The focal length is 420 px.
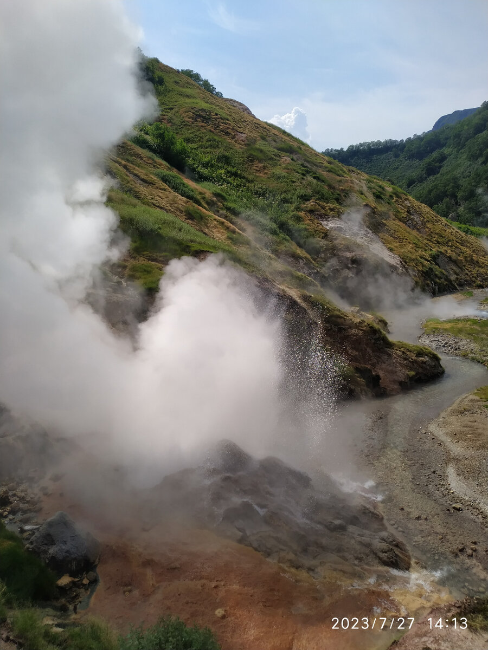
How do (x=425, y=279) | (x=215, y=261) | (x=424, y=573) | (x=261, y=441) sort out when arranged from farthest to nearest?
(x=425, y=279) → (x=215, y=261) → (x=261, y=441) → (x=424, y=573)

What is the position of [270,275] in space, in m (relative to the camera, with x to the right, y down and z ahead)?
(1.26, -2.33, 19.89)

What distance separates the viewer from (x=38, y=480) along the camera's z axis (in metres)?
9.32

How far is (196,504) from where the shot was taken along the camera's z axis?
881cm

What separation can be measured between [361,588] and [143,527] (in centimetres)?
414

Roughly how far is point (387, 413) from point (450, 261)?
107 ft

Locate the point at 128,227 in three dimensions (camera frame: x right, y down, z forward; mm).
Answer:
(-4722, -3992, 17250)

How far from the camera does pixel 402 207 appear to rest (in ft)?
152

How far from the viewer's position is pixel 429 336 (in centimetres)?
2552

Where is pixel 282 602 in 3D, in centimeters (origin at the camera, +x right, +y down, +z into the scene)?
(63, 453, 689)

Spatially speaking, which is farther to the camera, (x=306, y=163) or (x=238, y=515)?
(x=306, y=163)

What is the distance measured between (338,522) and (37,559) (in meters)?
5.73

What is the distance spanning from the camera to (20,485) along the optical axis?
9133 millimetres

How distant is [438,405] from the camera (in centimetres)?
1603

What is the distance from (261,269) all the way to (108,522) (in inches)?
533

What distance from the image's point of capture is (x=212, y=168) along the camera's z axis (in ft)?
127

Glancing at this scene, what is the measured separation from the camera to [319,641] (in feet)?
20.8

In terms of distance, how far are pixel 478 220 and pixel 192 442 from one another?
77851 millimetres

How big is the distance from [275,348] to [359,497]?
654 centimetres

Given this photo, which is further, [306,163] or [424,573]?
[306,163]

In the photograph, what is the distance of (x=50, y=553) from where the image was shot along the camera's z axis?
7.07 meters

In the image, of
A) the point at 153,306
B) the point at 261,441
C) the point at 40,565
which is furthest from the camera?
the point at 153,306

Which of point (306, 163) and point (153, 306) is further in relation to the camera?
point (306, 163)
